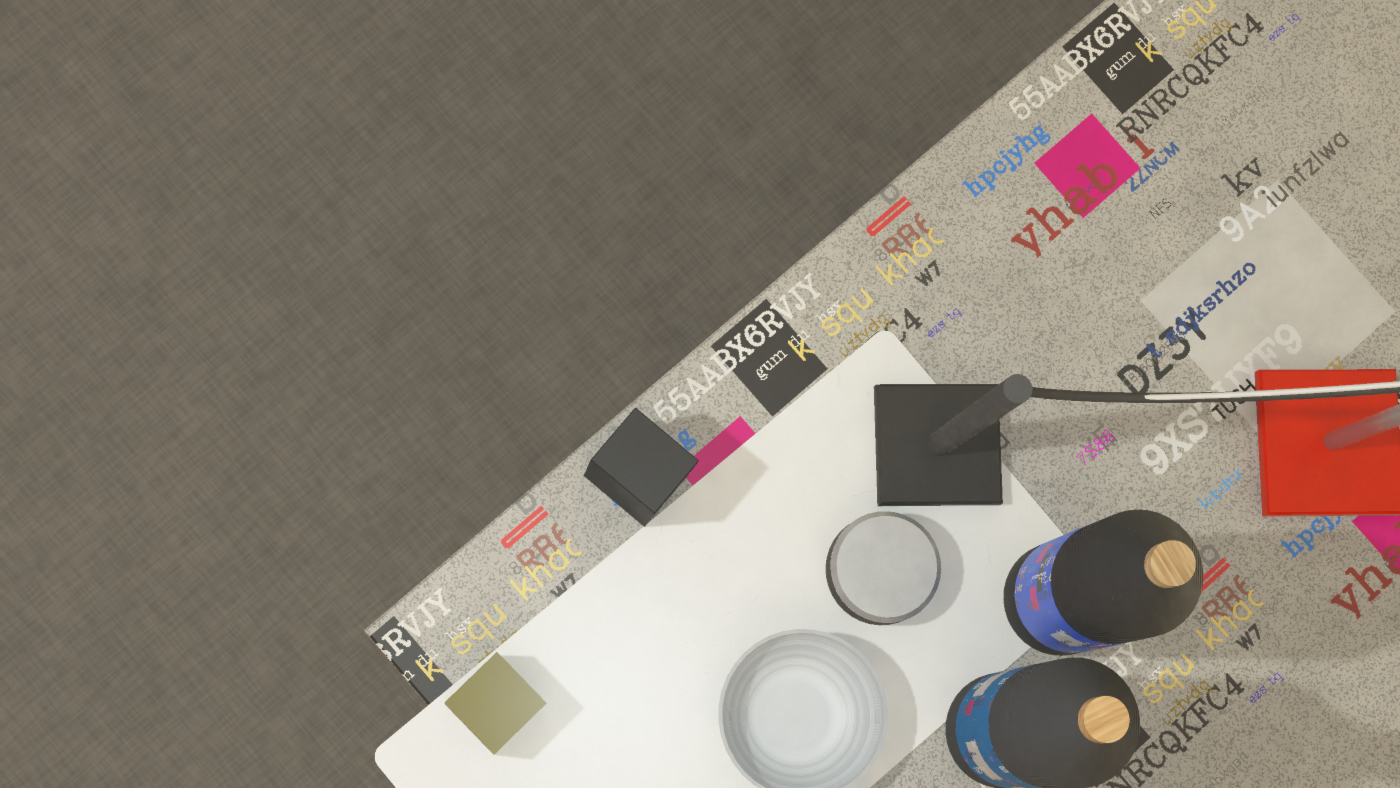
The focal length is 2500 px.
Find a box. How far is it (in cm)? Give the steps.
Location: (640, 467)
Opposite edges: (608, 440), (671, 493)
Size in pixels = √((671 - 608)² + (493 - 440)²) = 82 px
True size ≈ 6.1 cm
Distance = focal length × true size / size in pixels = 2500 × 6.1 / 82 = 186.0 cm
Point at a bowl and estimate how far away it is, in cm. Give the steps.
Location: (803, 712)
Opposite edges: (719, 708), (887, 708)
Size in pixels = 887 - 719 = 168 px
True size ≈ 12.6 cm
Distance = focal length × true size / size in pixels = 2500 × 12.6 / 168 = 187.5 cm
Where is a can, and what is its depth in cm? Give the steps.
Location: (883, 568)
Opposite edges: (829, 589), (936, 546)
Size in pixels = √((936 - 829)² + (589 - 546)²) = 115 px
True size ≈ 8.8 cm
Distance = focal length × true size / size in pixels = 2500 × 8.8 / 115 = 191.3 cm
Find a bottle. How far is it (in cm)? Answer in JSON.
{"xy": [1044, 726], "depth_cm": 165.8}
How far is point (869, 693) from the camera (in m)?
1.89
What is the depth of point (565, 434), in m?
2.59
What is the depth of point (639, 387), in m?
2.60
